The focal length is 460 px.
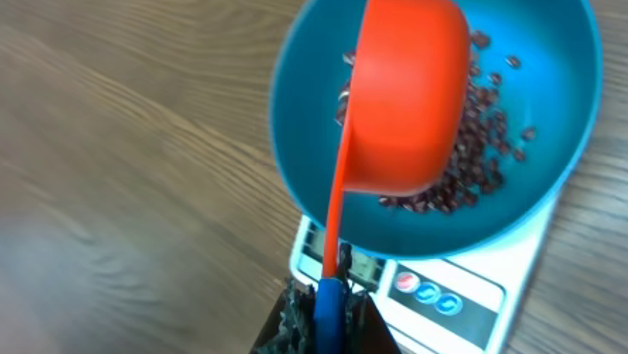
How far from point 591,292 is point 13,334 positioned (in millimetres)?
613

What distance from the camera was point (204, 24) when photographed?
46.8 centimetres

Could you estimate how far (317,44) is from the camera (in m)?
0.273

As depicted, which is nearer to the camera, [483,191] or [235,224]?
[483,191]

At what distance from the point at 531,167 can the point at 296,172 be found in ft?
0.413

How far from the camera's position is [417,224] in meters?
0.259

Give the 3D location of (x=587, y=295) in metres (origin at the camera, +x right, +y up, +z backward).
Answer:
(0.152, -0.065, -0.250)

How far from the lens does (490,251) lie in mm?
260

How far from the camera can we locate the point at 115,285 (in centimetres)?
48.0

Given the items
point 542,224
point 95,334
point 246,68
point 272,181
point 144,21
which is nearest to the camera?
point 542,224

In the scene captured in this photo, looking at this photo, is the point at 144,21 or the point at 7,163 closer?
the point at 144,21

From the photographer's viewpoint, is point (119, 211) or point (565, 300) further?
point (119, 211)

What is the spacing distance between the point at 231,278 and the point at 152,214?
0.405ft

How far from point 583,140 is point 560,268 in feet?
0.386

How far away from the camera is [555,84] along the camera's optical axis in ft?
0.755

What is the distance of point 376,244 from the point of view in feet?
0.742

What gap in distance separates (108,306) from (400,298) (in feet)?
1.069

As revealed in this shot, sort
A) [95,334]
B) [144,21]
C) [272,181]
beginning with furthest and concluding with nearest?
[144,21], [95,334], [272,181]

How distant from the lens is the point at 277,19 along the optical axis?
412mm

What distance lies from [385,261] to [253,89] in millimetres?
203

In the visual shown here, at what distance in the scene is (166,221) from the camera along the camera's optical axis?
45.1 cm

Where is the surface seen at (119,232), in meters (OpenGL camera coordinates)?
(-0.200, -0.057, -0.489)

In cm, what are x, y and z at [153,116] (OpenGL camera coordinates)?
(-16.8, 6.4, -48.9)
